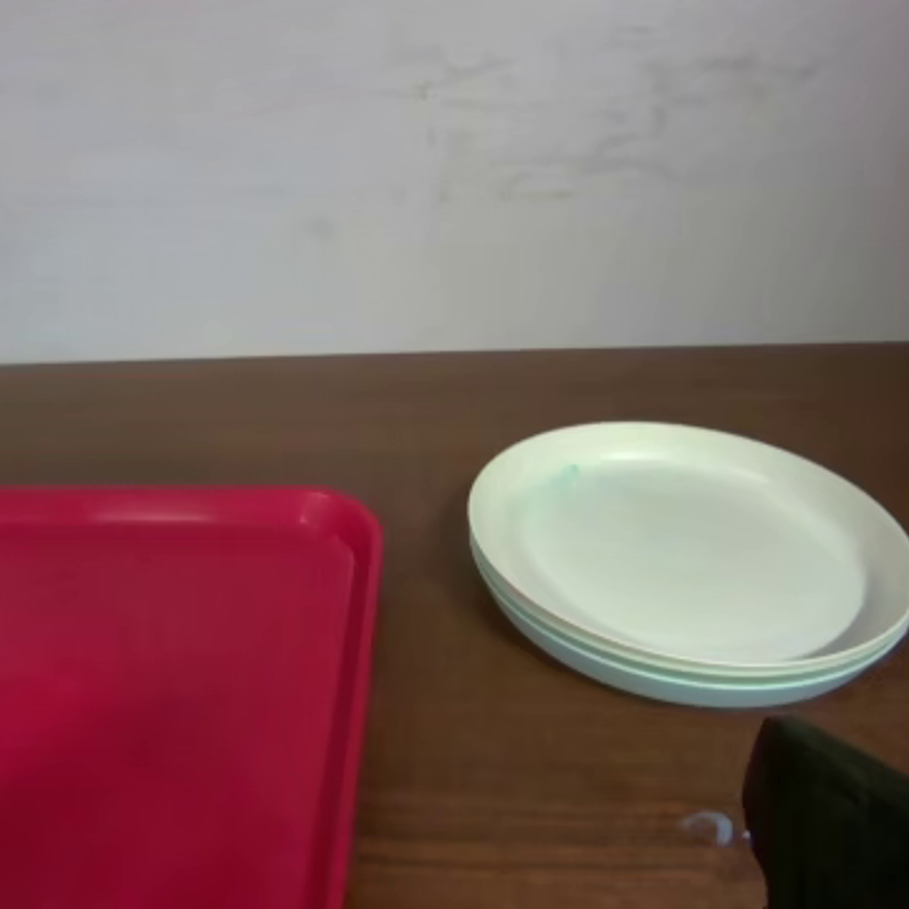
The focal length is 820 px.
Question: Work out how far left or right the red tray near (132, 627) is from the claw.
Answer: 10.0 cm left

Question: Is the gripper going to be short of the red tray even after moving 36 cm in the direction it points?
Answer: No

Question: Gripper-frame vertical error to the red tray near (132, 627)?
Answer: 15.3 cm down

